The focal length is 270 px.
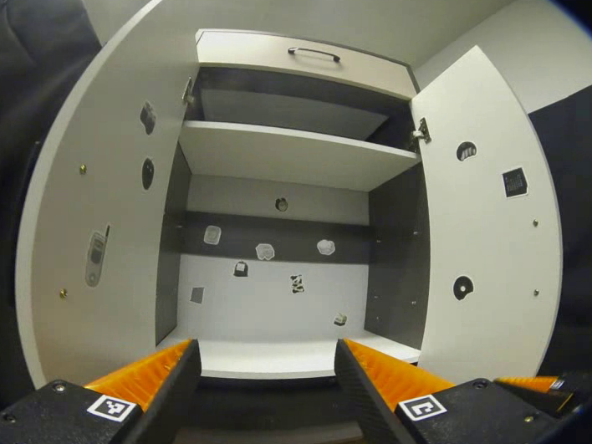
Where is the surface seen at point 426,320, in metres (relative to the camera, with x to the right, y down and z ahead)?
(0.245, 0.201, 0.419)

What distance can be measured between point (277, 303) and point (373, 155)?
1.496ft

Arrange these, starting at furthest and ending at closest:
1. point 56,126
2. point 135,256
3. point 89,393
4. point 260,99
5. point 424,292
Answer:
point 260,99 → point 424,292 → point 135,256 → point 56,126 → point 89,393

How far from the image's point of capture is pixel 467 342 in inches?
12.03

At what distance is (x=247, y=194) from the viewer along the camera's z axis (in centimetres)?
67.7

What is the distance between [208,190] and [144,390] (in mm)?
625

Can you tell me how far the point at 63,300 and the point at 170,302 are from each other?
1.424ft

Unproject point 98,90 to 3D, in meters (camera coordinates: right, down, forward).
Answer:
(-0.142, -0.113, 0.134)

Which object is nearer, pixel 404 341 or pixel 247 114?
pixel 404 341

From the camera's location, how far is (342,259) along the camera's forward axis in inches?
27.75

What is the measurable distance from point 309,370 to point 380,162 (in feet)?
1.587

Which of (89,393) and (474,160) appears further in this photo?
(474,160)

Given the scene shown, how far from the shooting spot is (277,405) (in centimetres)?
51.2

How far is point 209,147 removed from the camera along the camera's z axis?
0.509 metres

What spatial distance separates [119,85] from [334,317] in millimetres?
709

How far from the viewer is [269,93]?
21.76 inches

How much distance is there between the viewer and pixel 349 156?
0.538m

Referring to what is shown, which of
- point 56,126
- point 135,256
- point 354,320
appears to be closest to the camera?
point 56,126

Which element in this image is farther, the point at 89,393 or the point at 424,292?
the point at 424,292

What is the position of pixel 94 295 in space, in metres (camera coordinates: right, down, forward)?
(-0.158, 0.067, 0.160)

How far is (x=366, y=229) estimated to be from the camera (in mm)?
737

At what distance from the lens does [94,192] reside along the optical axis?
6.37 inches

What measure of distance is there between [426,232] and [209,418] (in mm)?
642
